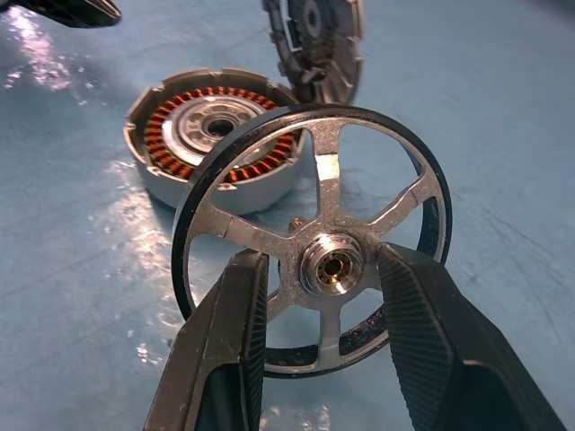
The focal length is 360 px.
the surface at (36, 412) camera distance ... 13.2 centimetres.
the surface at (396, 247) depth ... 8.9 centimetres.
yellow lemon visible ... No.
